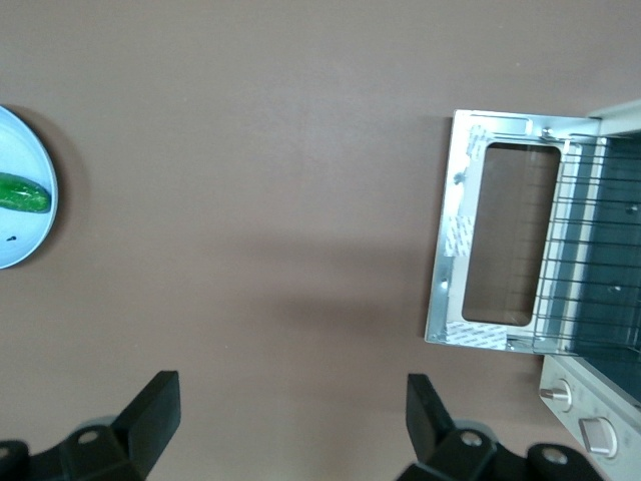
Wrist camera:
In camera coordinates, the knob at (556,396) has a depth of 437 millimeters.
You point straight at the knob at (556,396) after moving 273 millimeters to the right and 159 millimeters down.
